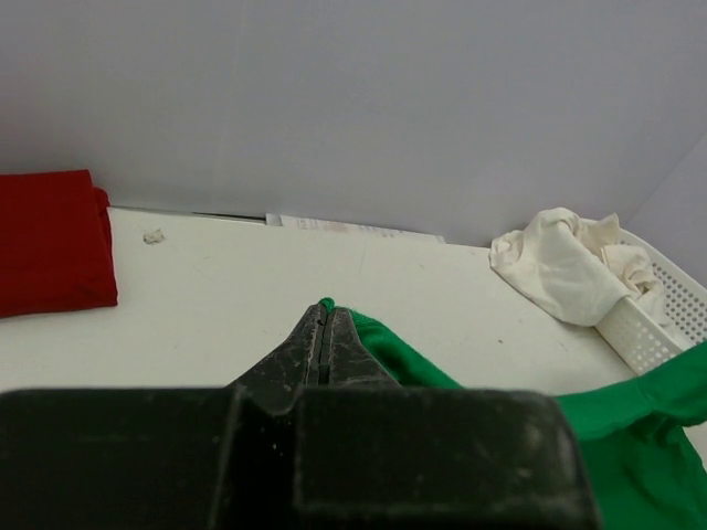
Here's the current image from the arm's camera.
Report the depth value at the spot at pixel [554, 94]. Tell me briefly.

Depth: 654 mm.

Report the depth value at the spot at pixel [509, 465]. Tell me briefly.

Depth: 31 mm.

Report the depth value at the spot at pixel [372, 205]. Tell me briefly.

Depth: 714 mm.

